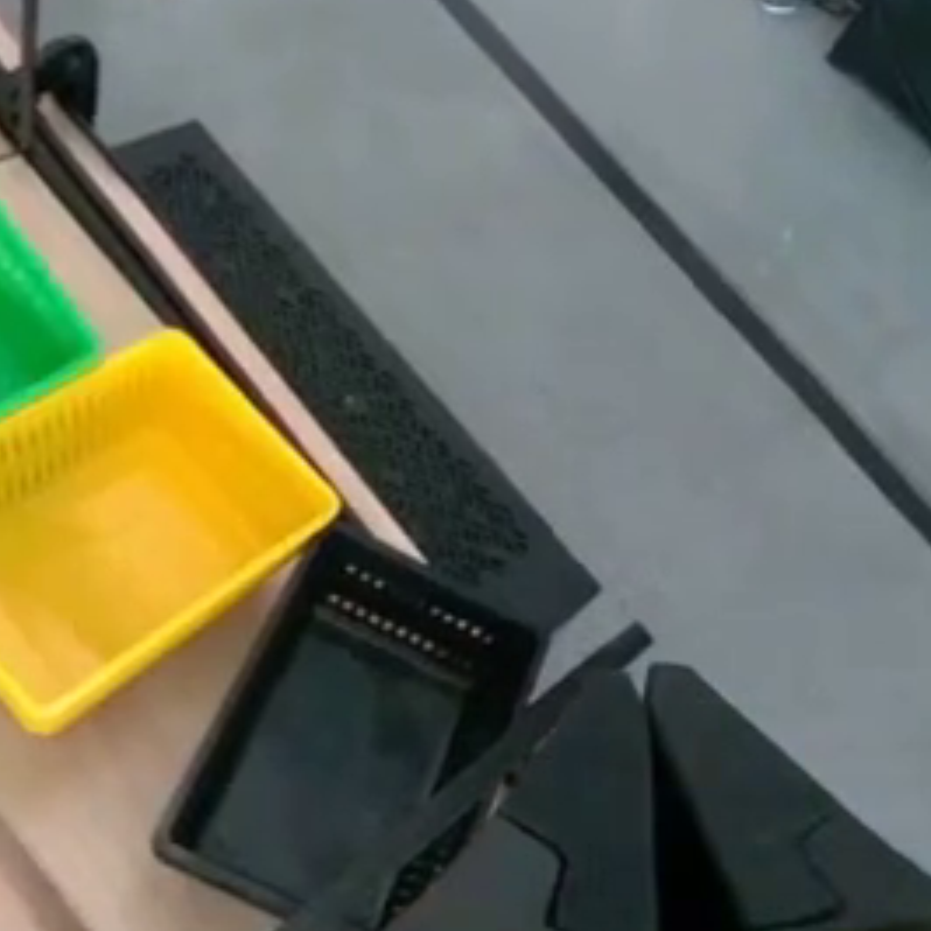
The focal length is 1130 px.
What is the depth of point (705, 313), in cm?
213.9
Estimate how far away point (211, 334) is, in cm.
61.8
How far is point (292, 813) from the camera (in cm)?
48.7
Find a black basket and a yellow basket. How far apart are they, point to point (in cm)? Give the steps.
Black basket: at (393, 666), depth ≈ 53.3 cm
Yellow basket: at (82, 533), depth ≈ 50.9 cm
Gap in the image plane ≈ 15.2 cm
Depth gap = 53.3 - 50.9 = 2.4 cm
Straight-line distance = √(gap in the image plane² + depth gap²) = √(15.2² + 2.4²) = 15.4 cm
